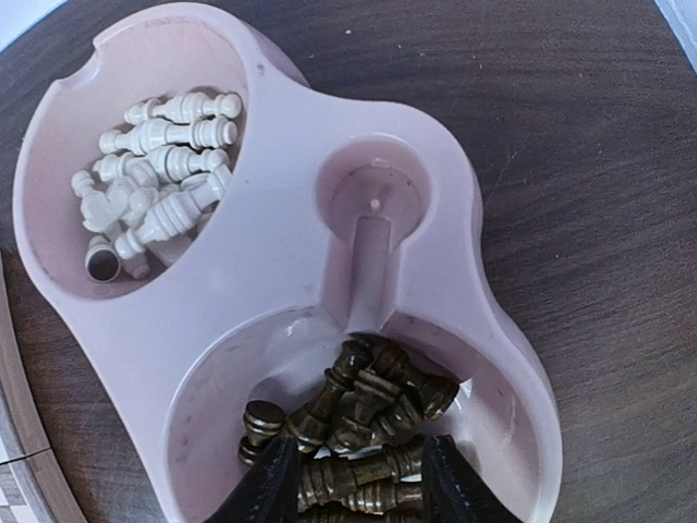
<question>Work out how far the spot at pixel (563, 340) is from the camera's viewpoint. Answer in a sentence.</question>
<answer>The distance between the lens and the spot at pixel (563, 340) is 5.6 inches.</answer>
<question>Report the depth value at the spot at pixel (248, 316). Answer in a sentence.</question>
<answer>The camera sees the spot at pixel (248, 316) at a depth of 4.1 inches.</answer>
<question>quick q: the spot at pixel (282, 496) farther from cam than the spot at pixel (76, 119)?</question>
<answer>nope</answer>
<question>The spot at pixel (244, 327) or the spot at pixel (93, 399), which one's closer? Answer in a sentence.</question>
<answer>For the spot at pixel (93, 399) versus the spot at pixel (244, 327), closer to the camera is the spot at pixel (244, 327).</answer>
